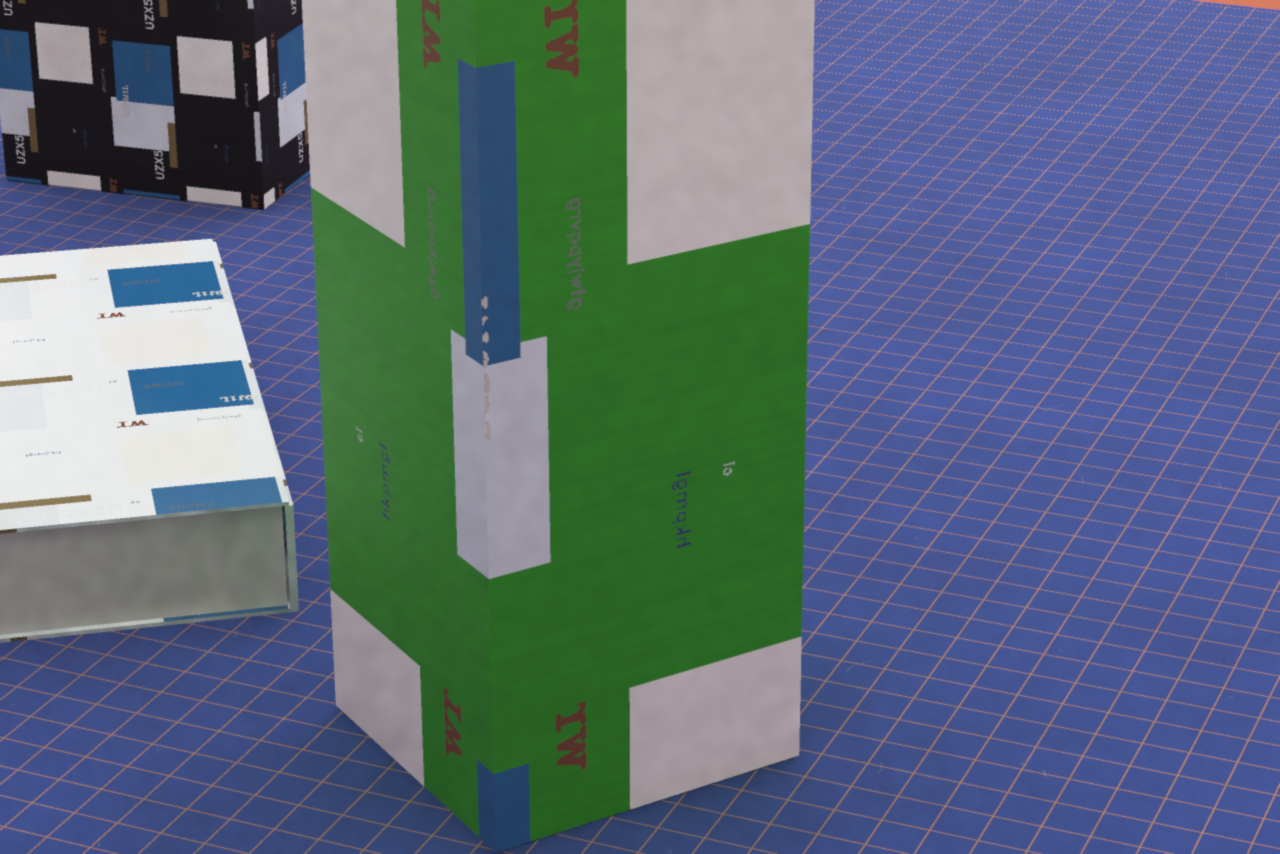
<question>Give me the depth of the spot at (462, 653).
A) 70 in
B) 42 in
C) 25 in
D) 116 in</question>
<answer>C)</answer>
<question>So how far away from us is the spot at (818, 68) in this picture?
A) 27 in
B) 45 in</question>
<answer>B)</answer>
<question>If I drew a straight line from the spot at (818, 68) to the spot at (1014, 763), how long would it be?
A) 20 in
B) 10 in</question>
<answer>A)</answer>
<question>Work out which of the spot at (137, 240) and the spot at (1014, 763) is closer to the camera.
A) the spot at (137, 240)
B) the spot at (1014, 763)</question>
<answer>B)</answer>
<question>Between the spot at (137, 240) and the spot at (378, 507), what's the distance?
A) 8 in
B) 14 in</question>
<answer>B)</answer>
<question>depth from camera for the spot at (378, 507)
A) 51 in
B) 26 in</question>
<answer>B)</answer>
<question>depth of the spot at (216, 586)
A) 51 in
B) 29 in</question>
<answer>B)</answer>
